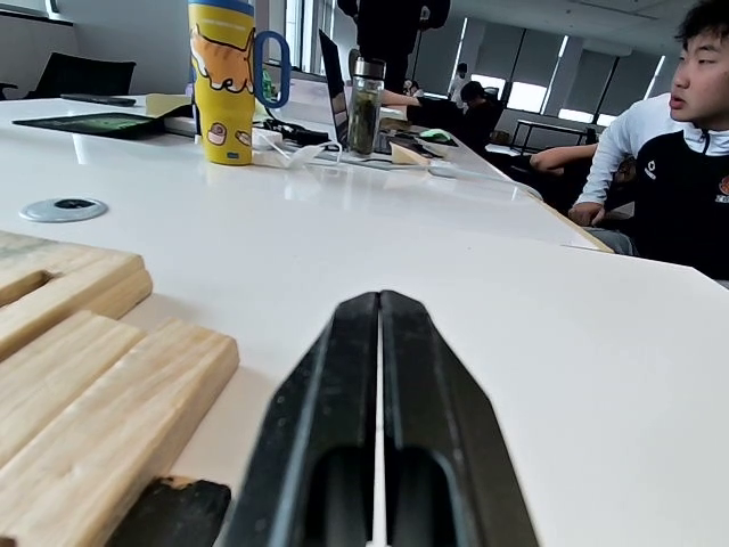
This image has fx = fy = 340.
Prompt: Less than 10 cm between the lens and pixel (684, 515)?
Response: No.

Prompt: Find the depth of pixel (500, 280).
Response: 29.7 cm.

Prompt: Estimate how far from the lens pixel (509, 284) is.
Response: 29.3 cm.

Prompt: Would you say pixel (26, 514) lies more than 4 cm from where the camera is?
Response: Yes.

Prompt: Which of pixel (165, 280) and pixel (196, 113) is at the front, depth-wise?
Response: Pixel (165, 280).

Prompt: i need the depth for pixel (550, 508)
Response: 12.7 cm.

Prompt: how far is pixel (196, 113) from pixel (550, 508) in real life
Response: 63.0 cm.

